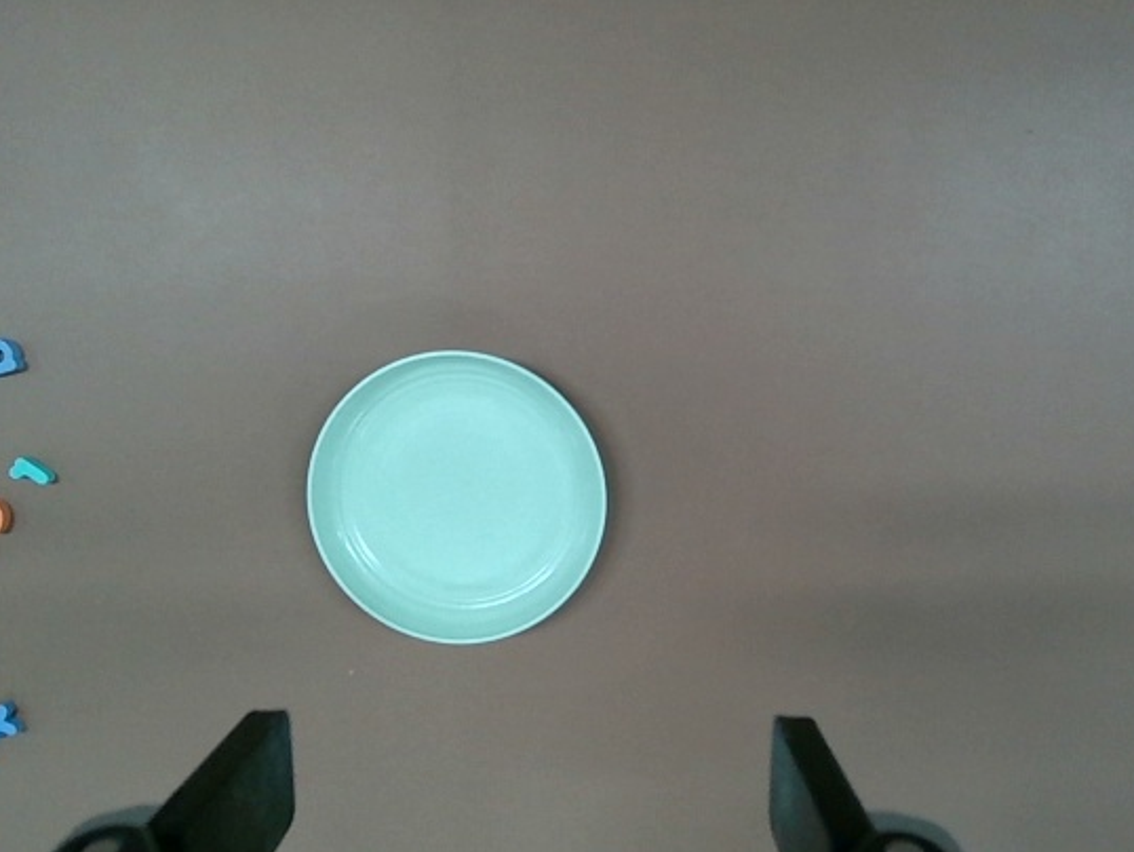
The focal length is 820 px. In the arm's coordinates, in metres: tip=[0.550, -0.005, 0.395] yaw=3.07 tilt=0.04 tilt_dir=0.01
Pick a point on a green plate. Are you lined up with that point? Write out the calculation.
Green plate: at (454, 475)
Going straight down, the gripper lands at: (592, 460)
Offset right in the image: about -0.095 m
Offset up in the image: about -0.012 m
Image right, in the arm's axes = (cos(yaw), sin(yaw)) = (cos(3.07), sin(3.07)) = (-0.997, 0.072)
Image up, in the arm's axes = (-sin(yaw), cos(yaw)) = (-0.072, -0.997)
Move = offset right * image right + offset up * image up = -0.095 * (-0.997, 0.072) + (-0.012) * (-0.072, -0.997) = (0.096, 0.005) m
Goal = tip + move = (0.550, -0.005) + (0.096, 0.005) = (0.646, 0.000) m
Length of the move = sqrt(0.096^2 + 0.005^2) = 0.096 m
Lined up (within 0.02 m)? 0.096 >= 0.02, so no
